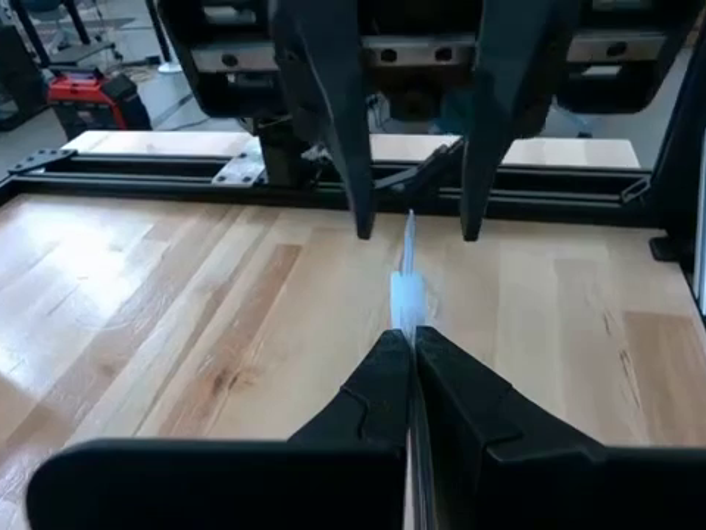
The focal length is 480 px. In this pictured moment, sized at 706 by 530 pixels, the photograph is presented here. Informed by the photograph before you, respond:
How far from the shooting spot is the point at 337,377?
329 mm

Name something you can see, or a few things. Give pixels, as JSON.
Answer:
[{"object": "clear plastic bag", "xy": [408, 295]}]

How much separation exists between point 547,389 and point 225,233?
1.092ft

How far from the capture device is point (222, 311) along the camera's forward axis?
0.396 meters

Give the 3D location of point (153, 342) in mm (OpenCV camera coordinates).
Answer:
(-156, 60, 374)

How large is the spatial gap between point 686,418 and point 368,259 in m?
0.258

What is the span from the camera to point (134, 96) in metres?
2.550

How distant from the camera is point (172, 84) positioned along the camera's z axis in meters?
3.366

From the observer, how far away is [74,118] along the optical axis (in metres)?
2.607

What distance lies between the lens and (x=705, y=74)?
337mm

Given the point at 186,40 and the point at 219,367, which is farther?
the point at 219,367

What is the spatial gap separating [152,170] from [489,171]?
0.552 meters

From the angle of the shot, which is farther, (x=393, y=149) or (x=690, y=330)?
(x=393, y=149)

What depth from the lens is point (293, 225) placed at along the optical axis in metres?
0.484

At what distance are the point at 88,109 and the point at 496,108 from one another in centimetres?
289.8

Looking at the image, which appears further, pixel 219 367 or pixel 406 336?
pixel 219 367

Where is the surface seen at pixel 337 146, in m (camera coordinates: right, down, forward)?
(-0.005, -0.035, 0.143)

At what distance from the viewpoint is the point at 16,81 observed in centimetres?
324.5
